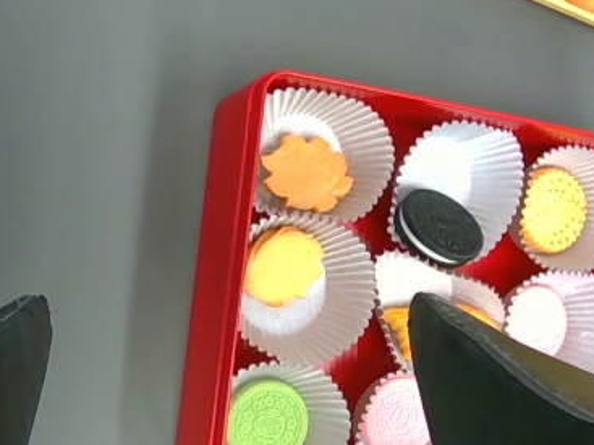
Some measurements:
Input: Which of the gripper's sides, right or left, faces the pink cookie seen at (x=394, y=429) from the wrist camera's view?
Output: Right.
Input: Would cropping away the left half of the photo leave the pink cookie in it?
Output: Yes.
